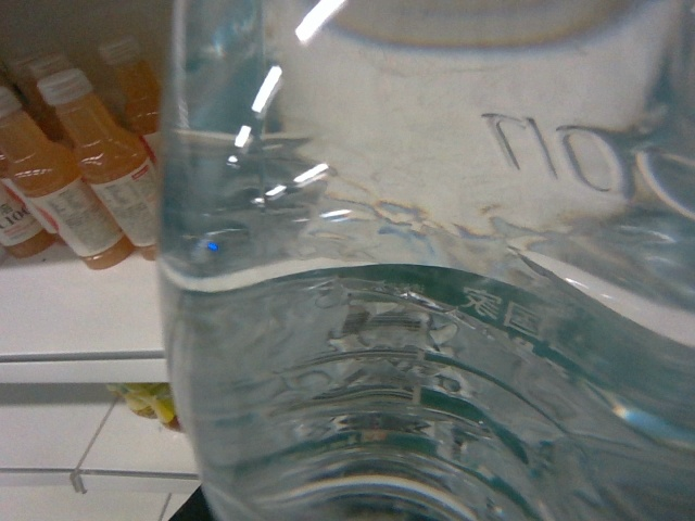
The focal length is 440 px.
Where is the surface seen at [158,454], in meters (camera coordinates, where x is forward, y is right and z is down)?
(0.641, -0.293, 0.274)

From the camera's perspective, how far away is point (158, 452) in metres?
0.644

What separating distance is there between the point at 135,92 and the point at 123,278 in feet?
0.669

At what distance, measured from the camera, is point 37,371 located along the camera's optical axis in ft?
1.407

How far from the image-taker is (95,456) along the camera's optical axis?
66.2cm

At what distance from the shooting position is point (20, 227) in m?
0.535

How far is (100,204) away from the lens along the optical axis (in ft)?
1.546

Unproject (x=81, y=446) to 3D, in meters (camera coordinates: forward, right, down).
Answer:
(0.678, -0.431, 0.279)

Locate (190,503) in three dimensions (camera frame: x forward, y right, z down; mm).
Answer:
(102, -39, 55)

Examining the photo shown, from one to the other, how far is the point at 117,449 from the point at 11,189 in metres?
0.404

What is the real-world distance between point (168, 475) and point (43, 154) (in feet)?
1.482

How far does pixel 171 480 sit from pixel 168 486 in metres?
0.012

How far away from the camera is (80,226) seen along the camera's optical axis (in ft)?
1.518

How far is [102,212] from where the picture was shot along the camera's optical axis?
47.4 centimetres

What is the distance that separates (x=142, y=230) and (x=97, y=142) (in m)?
0.097

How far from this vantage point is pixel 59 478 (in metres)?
0.657

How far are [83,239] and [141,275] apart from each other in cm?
7.3

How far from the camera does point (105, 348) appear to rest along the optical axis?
407mm
